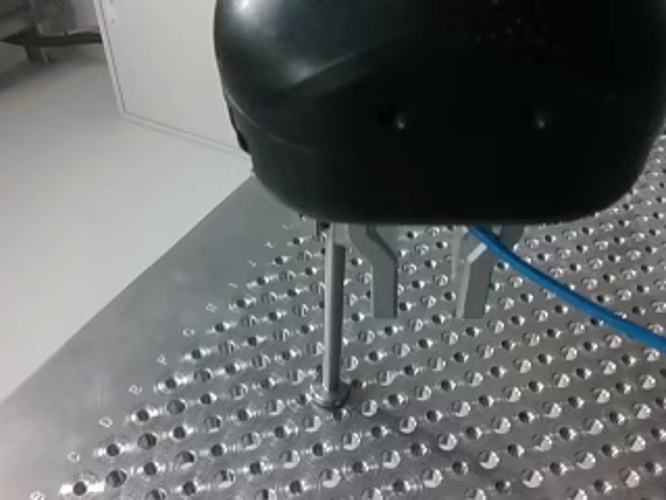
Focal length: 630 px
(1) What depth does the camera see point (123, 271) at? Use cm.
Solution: The camera is 134.5 cm from point (123, 271).
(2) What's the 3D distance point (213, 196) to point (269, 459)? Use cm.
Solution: About 129.6 cm, straight-line.
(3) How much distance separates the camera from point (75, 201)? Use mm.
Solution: Roughly 1511 mm.
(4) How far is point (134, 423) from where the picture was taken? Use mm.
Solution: Around 292 mm.
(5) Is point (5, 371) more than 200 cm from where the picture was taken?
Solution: no
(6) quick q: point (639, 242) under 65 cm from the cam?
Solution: yes
